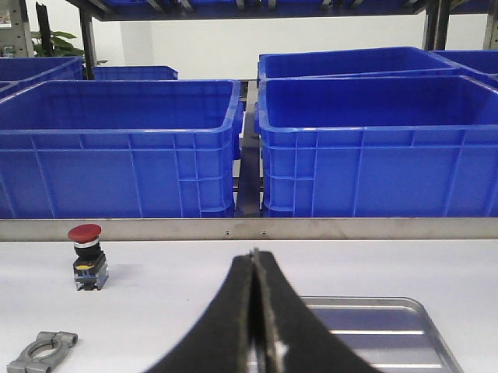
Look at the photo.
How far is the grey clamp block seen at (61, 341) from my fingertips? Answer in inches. 13.7
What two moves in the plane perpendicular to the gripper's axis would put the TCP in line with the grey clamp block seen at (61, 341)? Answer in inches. left: 7.4; down: 8.4
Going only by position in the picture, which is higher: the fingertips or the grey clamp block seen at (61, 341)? the fingertips
